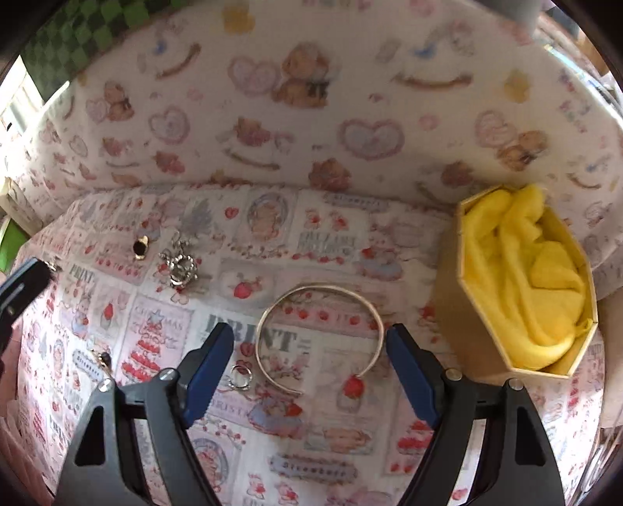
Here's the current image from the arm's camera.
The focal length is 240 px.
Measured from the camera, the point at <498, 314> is 3.6 inches away.
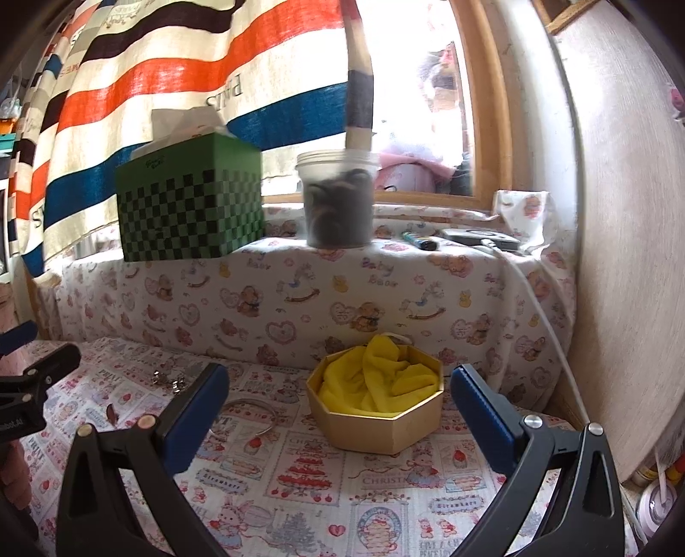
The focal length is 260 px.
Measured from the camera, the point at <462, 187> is 15.8 inches away.
